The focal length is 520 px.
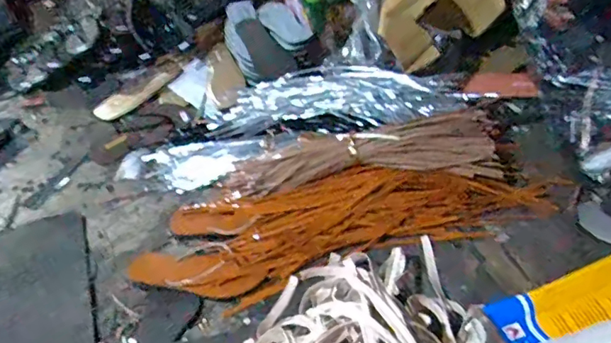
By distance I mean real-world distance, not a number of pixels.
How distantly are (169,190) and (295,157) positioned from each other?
0.947ft

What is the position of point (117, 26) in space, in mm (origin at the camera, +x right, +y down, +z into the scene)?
(-511, -394, 1410)

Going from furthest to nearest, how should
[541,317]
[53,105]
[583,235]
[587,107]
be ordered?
[53,105] > [587,107] > [583,235] > [541,317]

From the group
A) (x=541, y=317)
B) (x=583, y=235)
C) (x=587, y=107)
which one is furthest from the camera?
(x=587, y=107)

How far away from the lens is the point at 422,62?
106.1cm

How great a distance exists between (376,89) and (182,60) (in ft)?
1.93

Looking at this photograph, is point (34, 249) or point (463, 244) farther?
point (34, 249)

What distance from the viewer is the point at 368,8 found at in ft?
3.60

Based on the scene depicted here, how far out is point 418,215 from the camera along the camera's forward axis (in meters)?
0.96

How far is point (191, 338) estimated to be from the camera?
0.85 metres

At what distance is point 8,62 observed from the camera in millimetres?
1431

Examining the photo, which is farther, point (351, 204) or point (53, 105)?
point (53, 105)

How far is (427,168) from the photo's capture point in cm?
97.7

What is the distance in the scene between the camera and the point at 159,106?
1275 millimetres

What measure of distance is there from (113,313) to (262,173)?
14.56 inches

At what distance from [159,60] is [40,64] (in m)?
0.31

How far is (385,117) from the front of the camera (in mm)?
1079

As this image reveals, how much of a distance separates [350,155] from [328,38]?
34.8cm

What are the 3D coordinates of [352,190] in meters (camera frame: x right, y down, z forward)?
(0.090, 0.037, 0.993)

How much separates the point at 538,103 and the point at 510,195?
278mm

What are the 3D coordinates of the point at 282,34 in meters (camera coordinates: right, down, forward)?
(-0.058, -0.345, 1.305)

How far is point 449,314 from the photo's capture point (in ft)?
2.57

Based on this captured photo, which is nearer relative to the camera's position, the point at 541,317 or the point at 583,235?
the point at 541,317
